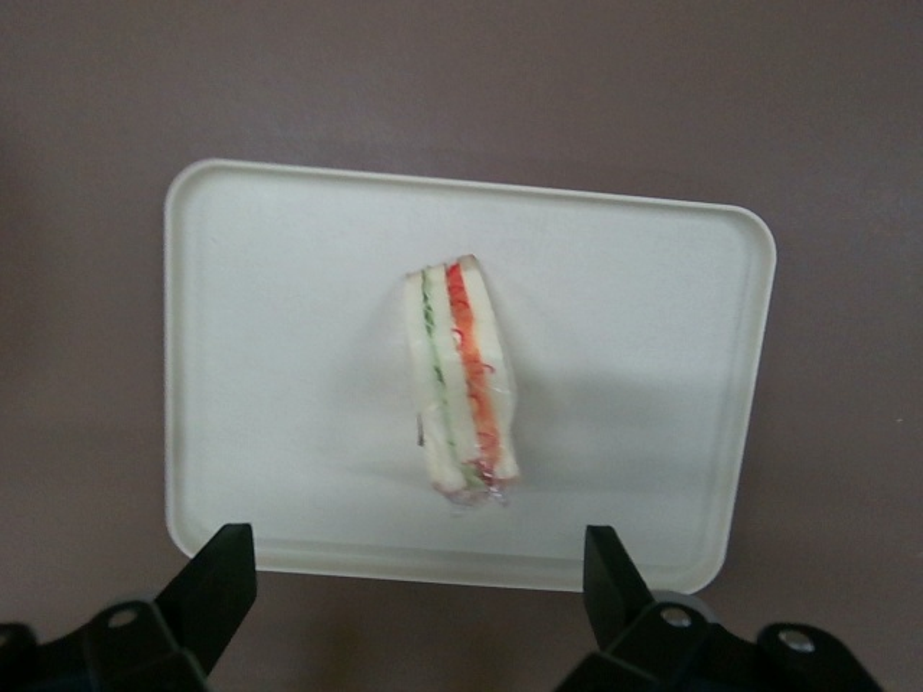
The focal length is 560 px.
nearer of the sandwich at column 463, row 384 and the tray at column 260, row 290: sandwich
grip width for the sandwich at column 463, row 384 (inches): 2.2
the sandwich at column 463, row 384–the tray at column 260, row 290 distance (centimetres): 15.2
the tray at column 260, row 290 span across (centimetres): 26.9
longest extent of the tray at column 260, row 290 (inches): 15.3
